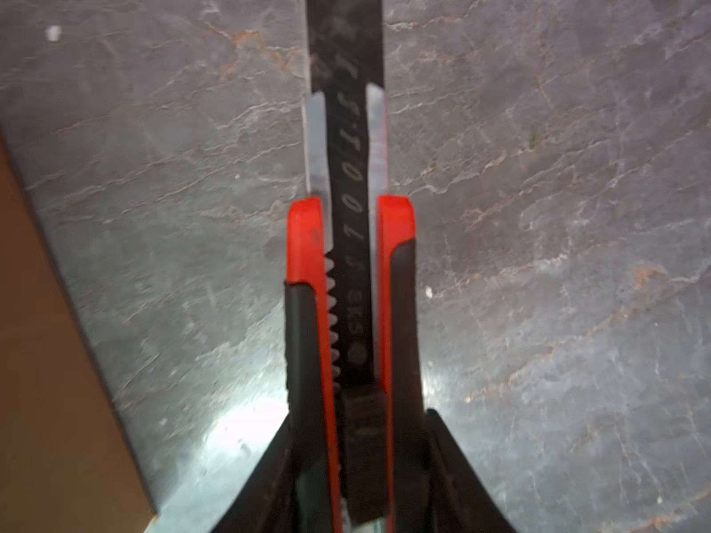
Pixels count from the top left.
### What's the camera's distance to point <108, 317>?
It's roughly 6.5 inches from the lens.

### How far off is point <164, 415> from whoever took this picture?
Point <164, 415> sits about 6.8 inches away.

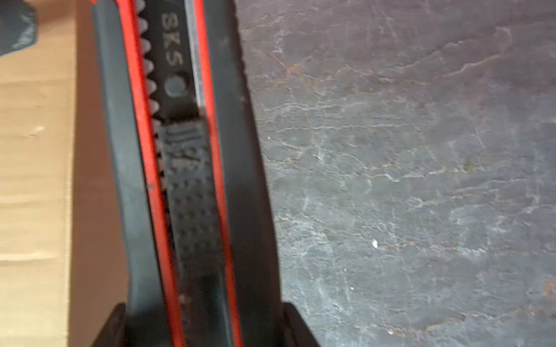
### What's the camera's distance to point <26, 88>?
It's roughly 6.2 inches from the lens.

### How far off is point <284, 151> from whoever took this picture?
Point <284, 151> sits about 12.9 inches away.

